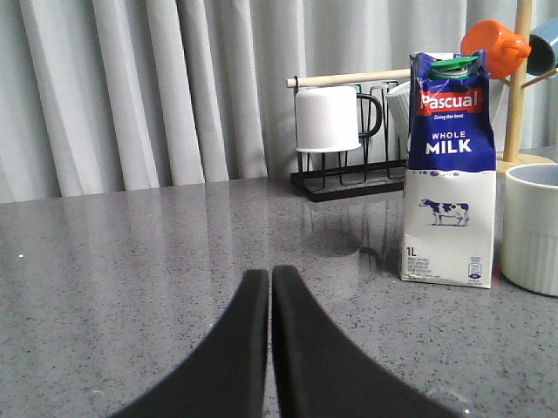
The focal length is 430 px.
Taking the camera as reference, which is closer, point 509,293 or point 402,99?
point 509,293

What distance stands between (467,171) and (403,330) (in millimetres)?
139

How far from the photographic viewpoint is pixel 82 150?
0.732 metres

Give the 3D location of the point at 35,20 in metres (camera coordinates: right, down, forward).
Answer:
(-0.373, -0.259, 0.658)

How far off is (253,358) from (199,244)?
44.9 centimetres

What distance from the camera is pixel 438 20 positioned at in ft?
2.557

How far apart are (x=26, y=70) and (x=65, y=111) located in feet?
0.303

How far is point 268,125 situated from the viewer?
802 mm

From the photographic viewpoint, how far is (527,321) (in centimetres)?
33.1

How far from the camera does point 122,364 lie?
31.2 cm

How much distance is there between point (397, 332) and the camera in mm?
329

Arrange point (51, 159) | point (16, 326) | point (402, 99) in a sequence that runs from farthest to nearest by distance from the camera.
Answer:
point (51, 159) > point (402, 99) > point (16, 326)

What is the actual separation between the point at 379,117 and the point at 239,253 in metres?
0.301

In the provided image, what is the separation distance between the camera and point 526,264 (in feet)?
1.203

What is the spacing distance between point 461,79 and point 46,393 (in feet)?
1.246

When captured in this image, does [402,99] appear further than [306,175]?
No

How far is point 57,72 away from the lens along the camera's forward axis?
2.270ft

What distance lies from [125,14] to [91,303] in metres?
0.496

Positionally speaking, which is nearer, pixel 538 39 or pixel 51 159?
pixel 538 39

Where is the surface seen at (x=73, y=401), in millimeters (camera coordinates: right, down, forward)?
(-134, 138, 280)

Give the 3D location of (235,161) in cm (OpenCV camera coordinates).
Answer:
(-8.3, -5.3, 81.2)

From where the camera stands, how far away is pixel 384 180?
0.697 m

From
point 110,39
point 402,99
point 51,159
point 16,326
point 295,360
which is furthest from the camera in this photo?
point 51,159
